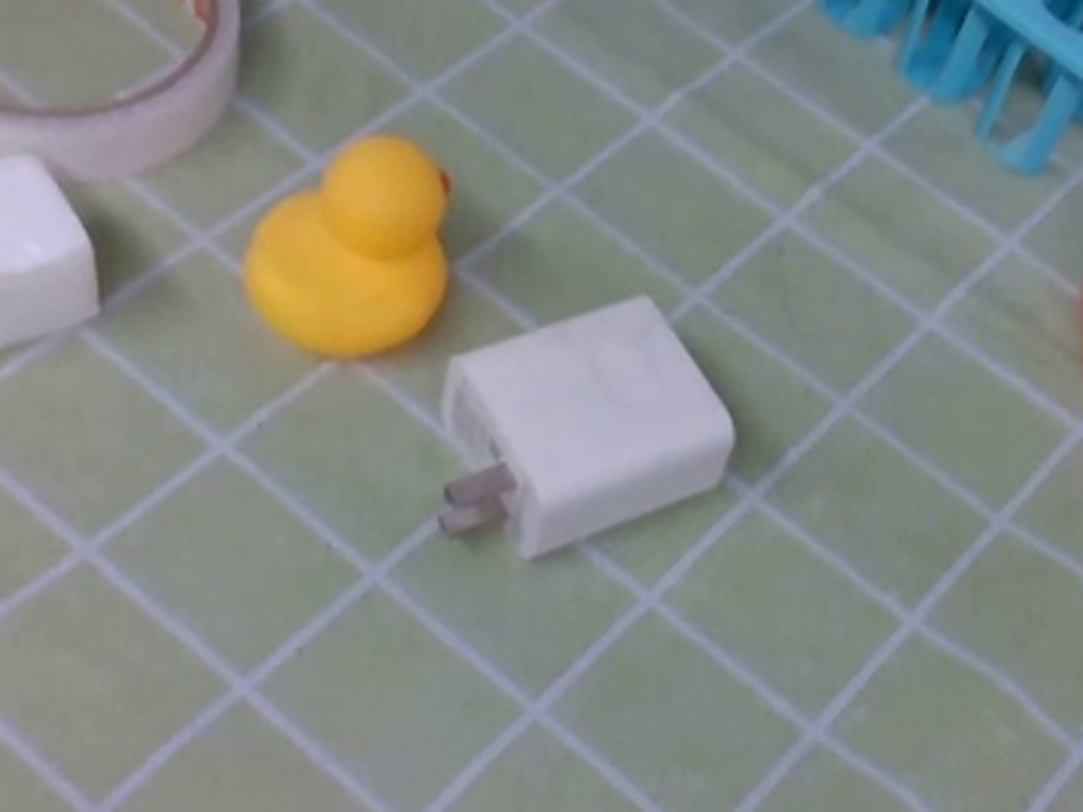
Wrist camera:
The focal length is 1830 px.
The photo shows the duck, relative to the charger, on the left.
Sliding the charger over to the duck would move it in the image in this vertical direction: up.
